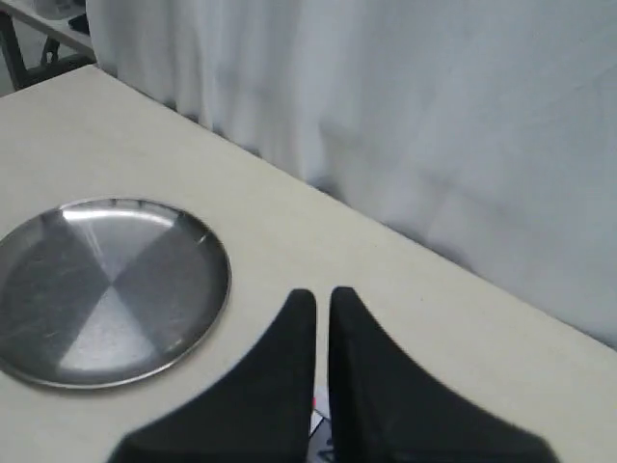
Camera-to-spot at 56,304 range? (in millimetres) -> 513
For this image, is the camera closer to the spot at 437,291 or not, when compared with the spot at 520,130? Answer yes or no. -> No.
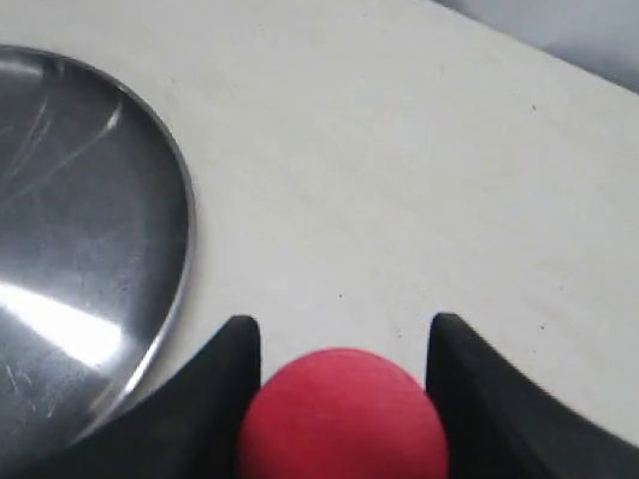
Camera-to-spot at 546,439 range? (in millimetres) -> 72
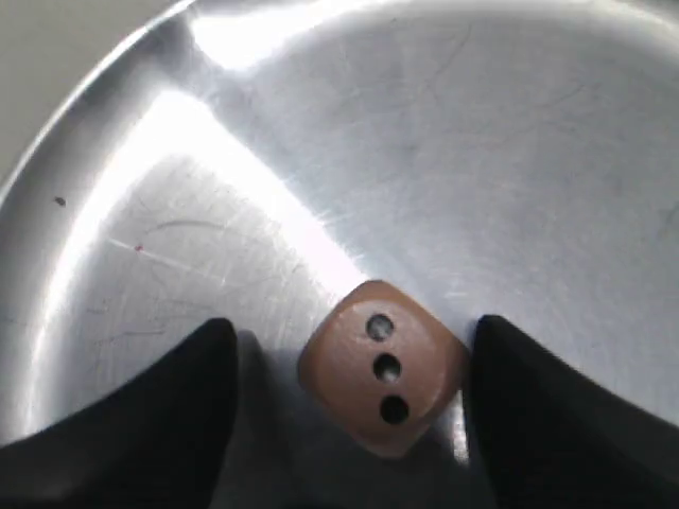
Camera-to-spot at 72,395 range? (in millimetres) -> 134
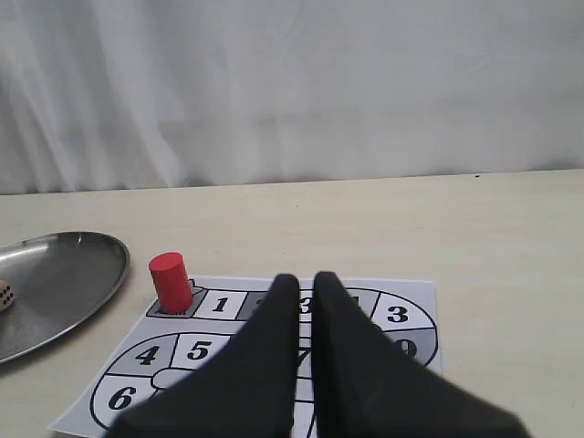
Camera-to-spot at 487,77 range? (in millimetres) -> 635
